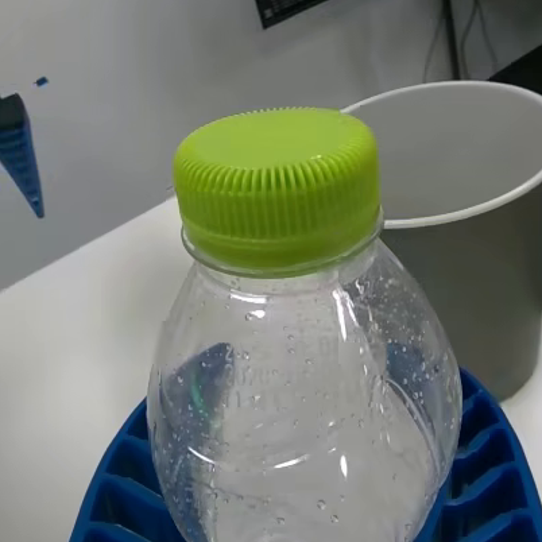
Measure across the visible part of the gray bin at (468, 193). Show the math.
Actual size: about 26.6 cm
Edges: (446, 82), (531, 373)
Size in pixels = sqrt((531 - 446)^2 + (373 - 82)^2) = 303 px
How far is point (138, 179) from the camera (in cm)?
175.8
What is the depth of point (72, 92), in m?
1.553
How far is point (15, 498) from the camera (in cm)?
50.1
